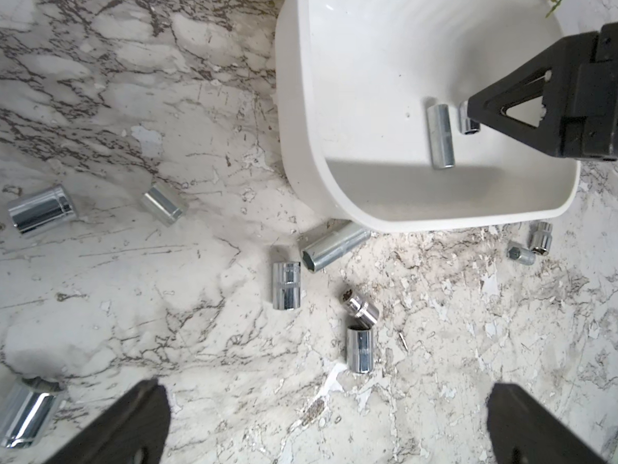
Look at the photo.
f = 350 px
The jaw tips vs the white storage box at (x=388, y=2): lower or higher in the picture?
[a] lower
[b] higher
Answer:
a
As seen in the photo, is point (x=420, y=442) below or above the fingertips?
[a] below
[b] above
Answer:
a
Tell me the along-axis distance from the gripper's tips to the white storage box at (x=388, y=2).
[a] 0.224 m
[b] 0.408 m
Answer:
a
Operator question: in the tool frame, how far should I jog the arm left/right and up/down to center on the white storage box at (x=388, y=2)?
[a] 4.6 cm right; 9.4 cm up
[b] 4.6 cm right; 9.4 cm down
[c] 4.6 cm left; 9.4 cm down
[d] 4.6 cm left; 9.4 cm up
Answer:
a
